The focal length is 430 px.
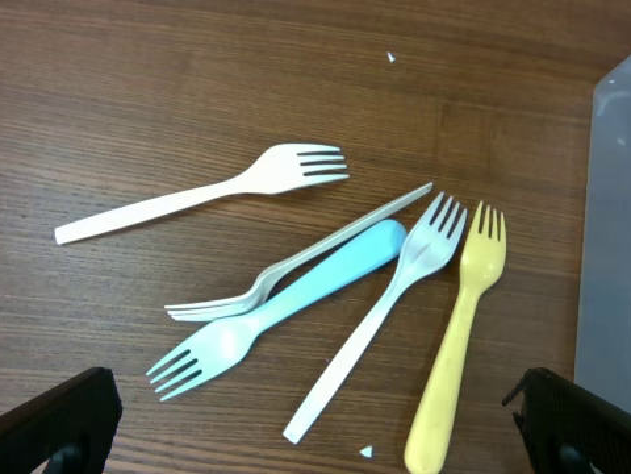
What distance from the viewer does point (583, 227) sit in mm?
267

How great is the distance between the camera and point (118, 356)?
22.5cm

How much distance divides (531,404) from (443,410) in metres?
0.15

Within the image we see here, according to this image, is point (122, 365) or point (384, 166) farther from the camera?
point (384, 166)

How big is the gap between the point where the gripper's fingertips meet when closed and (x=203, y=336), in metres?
0.14

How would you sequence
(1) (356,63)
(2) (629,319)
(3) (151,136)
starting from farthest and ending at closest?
1. (1) (356,63)
2. (3) (151,136)
3. (2) (629,319)

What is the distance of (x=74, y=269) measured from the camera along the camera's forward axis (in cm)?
23.3

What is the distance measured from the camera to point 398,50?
11.19 inches

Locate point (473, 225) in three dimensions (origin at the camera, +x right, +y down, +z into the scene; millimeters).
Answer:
(96, -7, 256)

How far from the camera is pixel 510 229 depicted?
10.31 inches

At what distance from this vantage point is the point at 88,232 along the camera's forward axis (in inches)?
9.29

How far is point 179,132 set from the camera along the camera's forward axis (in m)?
0.26

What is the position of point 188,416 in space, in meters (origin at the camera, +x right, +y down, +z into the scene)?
(-0.066, 0.093, 0.221)

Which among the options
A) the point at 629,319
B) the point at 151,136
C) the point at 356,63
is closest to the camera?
the point at 629,319

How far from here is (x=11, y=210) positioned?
237 millimetres

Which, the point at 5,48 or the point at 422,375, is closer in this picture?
the point at 422,375

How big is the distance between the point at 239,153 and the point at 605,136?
23.1 centimetres

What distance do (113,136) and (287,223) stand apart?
4.52 inches

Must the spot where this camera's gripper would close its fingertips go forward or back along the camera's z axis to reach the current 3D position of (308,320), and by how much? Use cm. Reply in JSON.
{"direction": "forward", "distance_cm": 14.3}

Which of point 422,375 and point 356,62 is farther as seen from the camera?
point 356,62

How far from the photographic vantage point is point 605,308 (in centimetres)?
23.6

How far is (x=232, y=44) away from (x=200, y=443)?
0.24m

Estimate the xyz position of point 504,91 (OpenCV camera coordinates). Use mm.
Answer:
(127, -98, 284)

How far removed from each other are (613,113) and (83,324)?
33.7cm

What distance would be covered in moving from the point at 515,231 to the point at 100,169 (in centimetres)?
25.1

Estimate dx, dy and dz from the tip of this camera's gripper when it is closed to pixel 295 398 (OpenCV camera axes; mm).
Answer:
(-11, 52, 133)

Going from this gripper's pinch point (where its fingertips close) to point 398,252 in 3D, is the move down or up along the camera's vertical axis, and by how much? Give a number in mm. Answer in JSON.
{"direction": "up", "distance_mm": 25}
